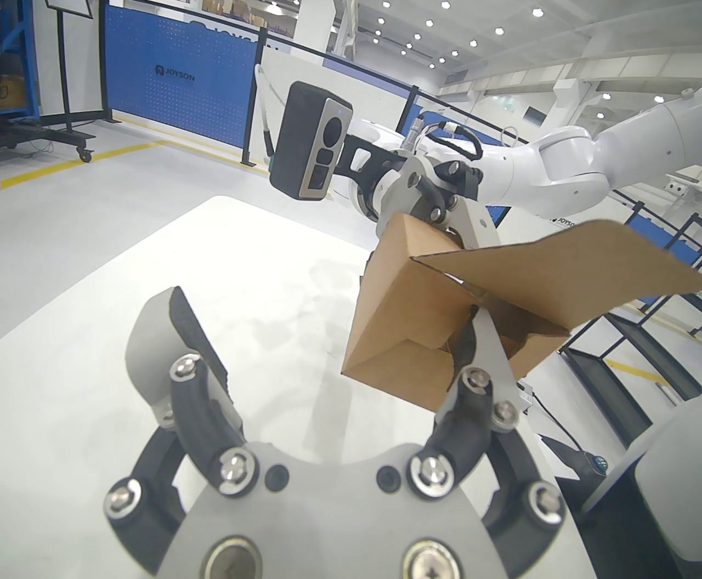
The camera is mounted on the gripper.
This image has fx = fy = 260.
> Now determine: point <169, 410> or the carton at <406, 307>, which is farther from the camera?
The carton at <406, 307> is further.
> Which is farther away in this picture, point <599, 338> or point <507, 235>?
Point <507, 235>, I'd say.
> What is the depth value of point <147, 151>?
About 227 cm from the camera.
